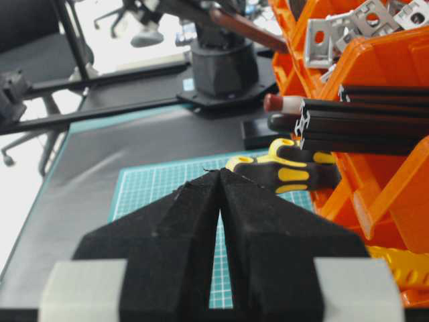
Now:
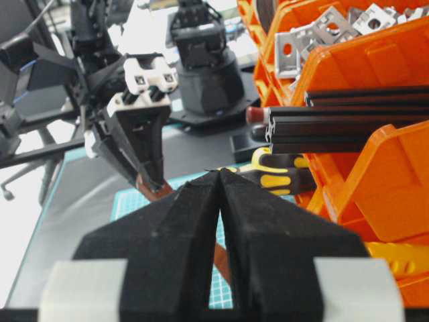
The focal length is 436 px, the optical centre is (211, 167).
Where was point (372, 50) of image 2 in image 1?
[417, 47]
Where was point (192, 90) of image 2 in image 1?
[204, 71]
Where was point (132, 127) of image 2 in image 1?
moved
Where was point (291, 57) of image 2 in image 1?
[323, 46]
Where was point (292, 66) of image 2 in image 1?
[323, 56]
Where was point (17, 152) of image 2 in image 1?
[21, 119]
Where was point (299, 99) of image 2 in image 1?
[332, 92]
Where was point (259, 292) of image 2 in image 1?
on the gripper
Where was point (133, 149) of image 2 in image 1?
moved
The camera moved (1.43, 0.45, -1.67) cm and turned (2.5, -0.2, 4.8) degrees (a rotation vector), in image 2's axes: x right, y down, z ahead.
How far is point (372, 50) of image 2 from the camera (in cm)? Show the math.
Same point in image 1: (417, 47)
Lens distortion: small
Corrected for the turn = (417, 47) rotated by (-2.5, 0.2, -4.8) degrees = (407, 50)
Parallax in x = 407 - 372 = 35 px
Pixels from centre = 407 - 211 = 196 px
Depth = (focal length * move right - pixels from centre * move ahead) / parallax = (436 * 1.43 - 196 * (-1.67)) / 35 = (623.48 - (-327.32)) / 35 = 950.8 / 35 = 27.2 cm
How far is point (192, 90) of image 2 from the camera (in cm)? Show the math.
Same point in image 1: (204, 71)
Lens distortion: small
Corrected for the turn = (204, 71) rotated by (-2.5, 0.2, -4.8) degrees = (198, 92)
Parallax in x = 198 - 192 = 6 px, too small to triangulate
Depth by eye ~ 75.2 cm
